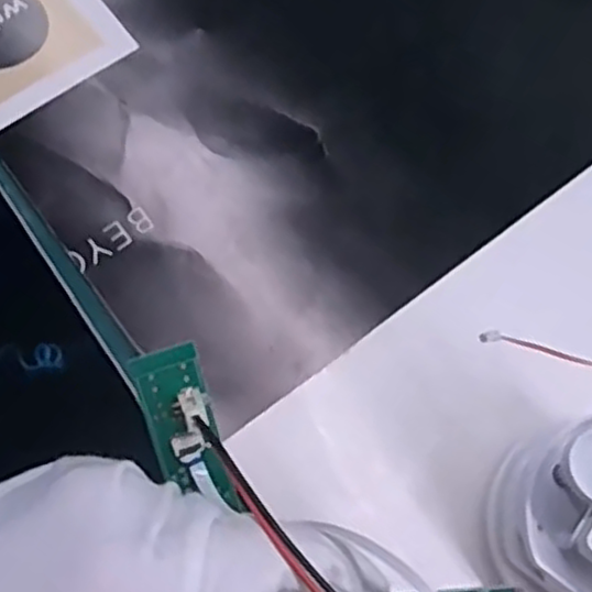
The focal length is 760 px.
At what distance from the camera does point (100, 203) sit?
28.7 centimetres

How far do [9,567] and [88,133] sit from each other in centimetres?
19.1

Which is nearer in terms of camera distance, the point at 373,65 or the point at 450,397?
the point at 450,397

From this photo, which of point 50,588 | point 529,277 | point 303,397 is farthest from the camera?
point 529,277

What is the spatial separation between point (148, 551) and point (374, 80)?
0.23 metres

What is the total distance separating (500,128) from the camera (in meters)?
0.32

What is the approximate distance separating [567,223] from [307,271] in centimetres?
10.2

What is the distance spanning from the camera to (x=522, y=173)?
31.1 cm

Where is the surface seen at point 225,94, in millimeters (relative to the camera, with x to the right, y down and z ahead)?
(-30, -84, 310)

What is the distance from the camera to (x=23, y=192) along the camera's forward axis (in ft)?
0.95

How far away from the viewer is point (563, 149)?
1.039 ft

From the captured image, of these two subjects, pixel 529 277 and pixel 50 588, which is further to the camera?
pixel 529 277

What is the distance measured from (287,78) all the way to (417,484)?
168 millimetres

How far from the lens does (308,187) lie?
302 mm

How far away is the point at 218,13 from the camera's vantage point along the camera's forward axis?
32.3cm

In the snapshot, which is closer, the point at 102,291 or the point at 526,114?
the point at 102,291

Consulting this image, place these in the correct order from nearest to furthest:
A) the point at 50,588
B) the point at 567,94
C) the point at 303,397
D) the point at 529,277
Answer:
the point at 50,588
the point at 303,397
the point at 529,277
the point at 567,94

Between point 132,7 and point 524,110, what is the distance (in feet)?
0.56

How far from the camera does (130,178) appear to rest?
29.1 centimetres

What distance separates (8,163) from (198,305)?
3.85 inches

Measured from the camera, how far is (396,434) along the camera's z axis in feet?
0.90

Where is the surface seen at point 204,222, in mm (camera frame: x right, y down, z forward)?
(-36, -28, 291)

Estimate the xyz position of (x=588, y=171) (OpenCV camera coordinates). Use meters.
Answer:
(0.114, -0.049, 0.314)
